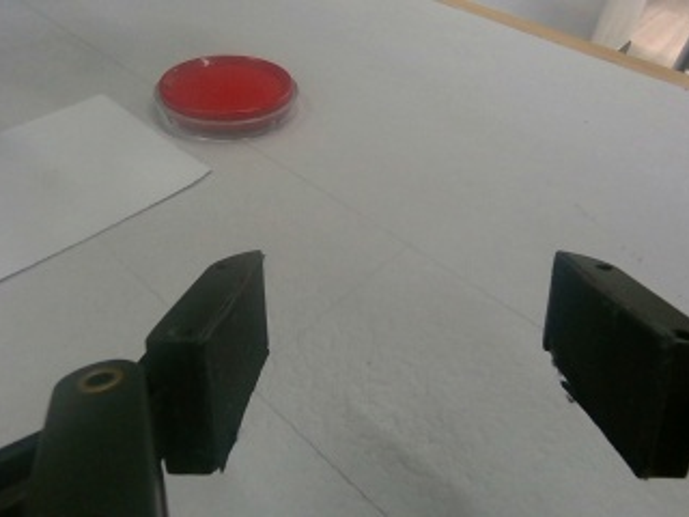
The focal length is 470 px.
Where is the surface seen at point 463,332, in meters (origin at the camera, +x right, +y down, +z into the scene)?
(0.045, 0.028, 0.174)

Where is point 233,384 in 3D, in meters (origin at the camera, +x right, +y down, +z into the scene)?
(-0.018, 0.021, 0.078)

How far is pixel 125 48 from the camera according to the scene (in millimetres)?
327

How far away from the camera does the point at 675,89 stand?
33.8 cm

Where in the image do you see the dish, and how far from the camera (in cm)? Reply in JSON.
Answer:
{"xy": [227, 89], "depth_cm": 27.0}

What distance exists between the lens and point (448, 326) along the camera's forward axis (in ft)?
0.577

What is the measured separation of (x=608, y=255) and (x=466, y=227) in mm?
66

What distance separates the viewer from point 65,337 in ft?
0.539

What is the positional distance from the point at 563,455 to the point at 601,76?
314mm

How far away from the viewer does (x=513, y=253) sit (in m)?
0.206

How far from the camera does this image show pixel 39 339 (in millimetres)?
163

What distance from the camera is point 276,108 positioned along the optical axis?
25.7cm

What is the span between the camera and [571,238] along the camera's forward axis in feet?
0.708

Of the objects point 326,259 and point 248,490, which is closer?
point 248,490

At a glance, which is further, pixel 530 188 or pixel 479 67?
pixel 479 67

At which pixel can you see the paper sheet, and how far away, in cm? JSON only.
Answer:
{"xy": [16, 194], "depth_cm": 21.4}

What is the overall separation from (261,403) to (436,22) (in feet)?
1.233

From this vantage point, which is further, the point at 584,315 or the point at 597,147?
the point at 597,147

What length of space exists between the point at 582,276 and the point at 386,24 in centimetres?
36.9
